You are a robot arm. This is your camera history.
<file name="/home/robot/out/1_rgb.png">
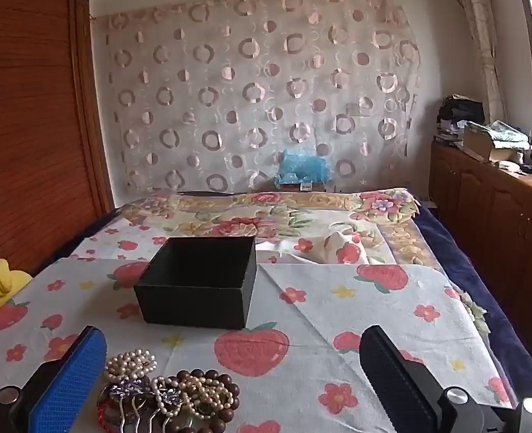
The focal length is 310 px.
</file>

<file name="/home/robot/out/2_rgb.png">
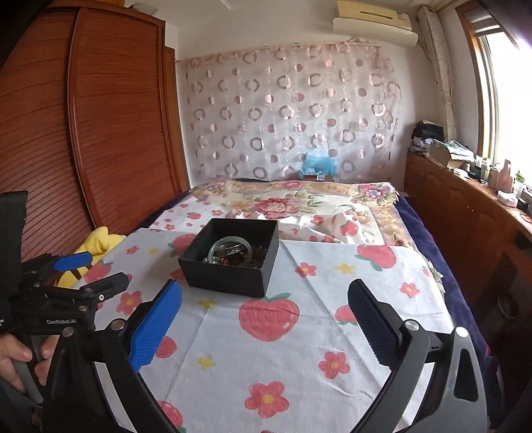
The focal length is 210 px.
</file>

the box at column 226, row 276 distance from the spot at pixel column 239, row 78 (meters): 2.12
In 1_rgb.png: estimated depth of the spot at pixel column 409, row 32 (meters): 1.75
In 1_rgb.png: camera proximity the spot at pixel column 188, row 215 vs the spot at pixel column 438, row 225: spot at pixel column 438, row 225
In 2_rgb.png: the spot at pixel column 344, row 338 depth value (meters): 0.20
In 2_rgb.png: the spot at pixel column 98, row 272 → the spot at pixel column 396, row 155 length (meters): 2.36
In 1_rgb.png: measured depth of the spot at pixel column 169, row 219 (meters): 1.34
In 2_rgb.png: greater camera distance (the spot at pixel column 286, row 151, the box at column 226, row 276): spot at pixel column 286, row 151
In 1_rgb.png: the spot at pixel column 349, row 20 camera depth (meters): 1.77
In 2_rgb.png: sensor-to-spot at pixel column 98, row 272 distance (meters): 0.33
